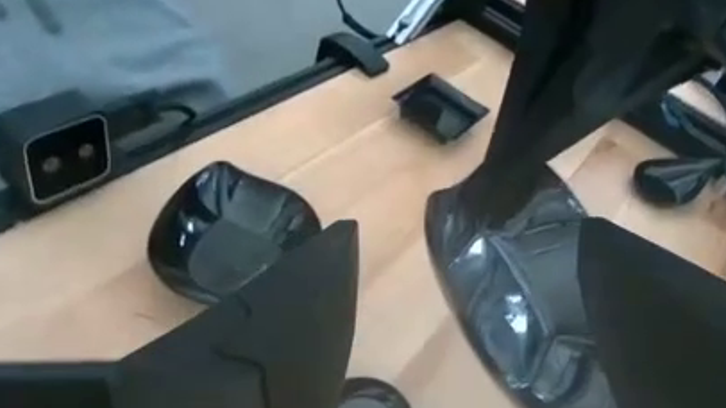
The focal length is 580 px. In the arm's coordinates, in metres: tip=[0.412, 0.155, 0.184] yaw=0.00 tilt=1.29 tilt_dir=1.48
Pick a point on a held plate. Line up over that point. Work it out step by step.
Held plate: pixel (523, 292)
Going straight down, the gripper lands: below the picture
Gap right in the picture ≈ 0.037 m
Gap up in the picture ≈ 0.033 m
Picture right, in the arm's axes = (cos(yaw), sin(yaw)) = (cos(0.00), sin(0.00)) = (1.000, 0.000)
Picture up, in the arm's axes = (-sin(yaw), cos(yaw)) = (0.000, 1.000)
Move = gap right × picture right + gap up × picture up = 0.037 × (1.000, 0.000) + 0.033 × (0.000, 1.000) = (0.037, 0.033) m
Goal = tip + move = (0.412, 0.155) + (0.037, 0.033) = (0.449, 0.188) m
Distance to move = √(0.037² + 0.033²) = 0.050 m
Lined up already (within 0.02 m)? 0.050 ≥ 0.02, so no
